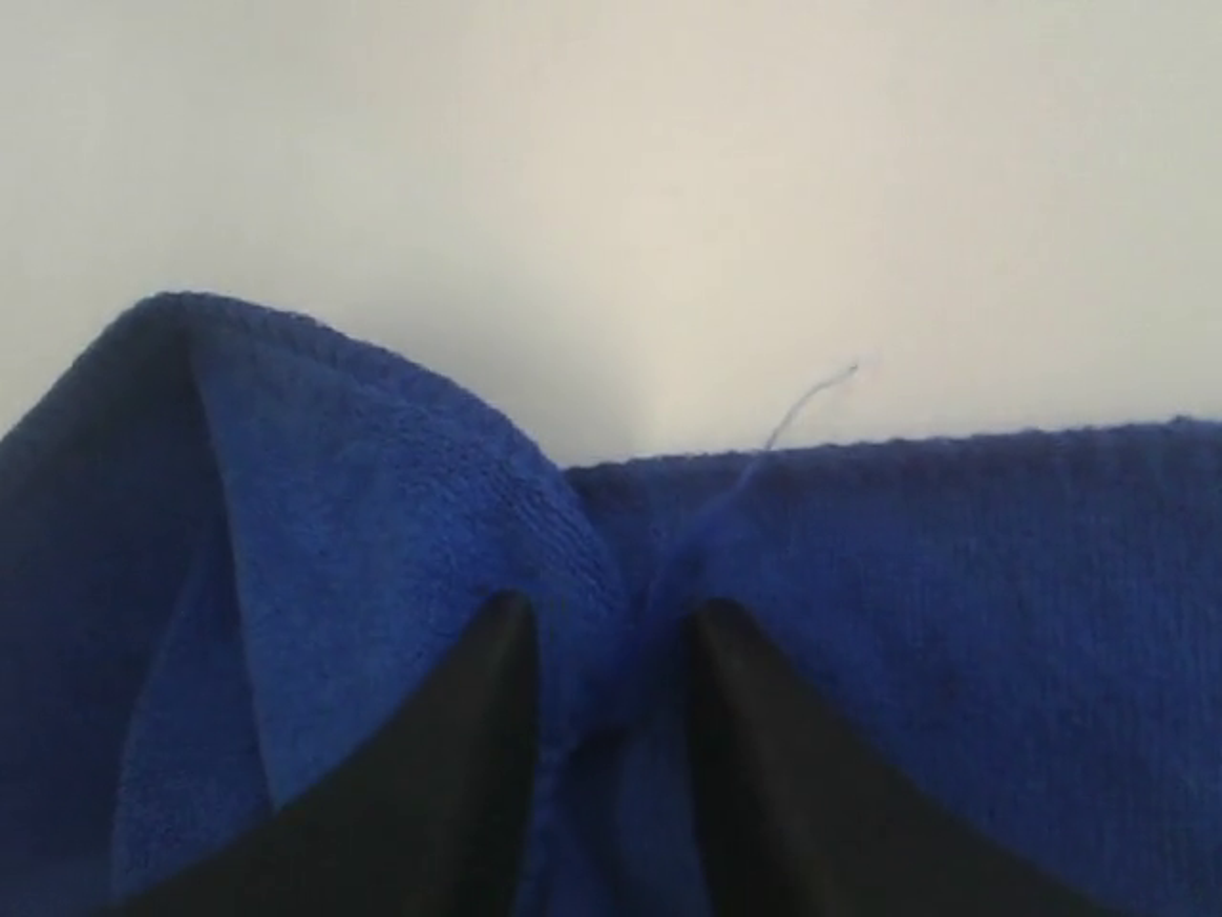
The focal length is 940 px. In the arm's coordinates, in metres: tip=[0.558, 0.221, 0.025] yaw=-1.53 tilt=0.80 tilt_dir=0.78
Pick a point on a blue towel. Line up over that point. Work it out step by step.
Blue towel: at (260, 514)
Spot straight below the gripper: (617, 667)
Error right in the picture ≈ -0.054 m
Error up in the picture ≈ 0.021 m
Picture right, in the arm's axes = (cos(yaw), sin(yaw)) = (cos(-1.53), sin(-1.53)) = (0.041, -0.999)
Picture up, in the arm's axes = (-sin(yaw), cos(yaw)) = (0.999, 0.041)
Move = error right · picture right + error up · picture up = -0.054 · (0.041, -0.999) + 0.021 · (0.999, 0.041) = (0.019, 0.055) m
Goal = tip + move = (0.558, 0.221) + (0.019, 0.055) = (0.577, 0.276) m
Length of the move = √(0.019² + 0.055²) = 0.058 m
Lined up to begin with (within 0.02 m)? 0.058 ≥ 0.02, so no
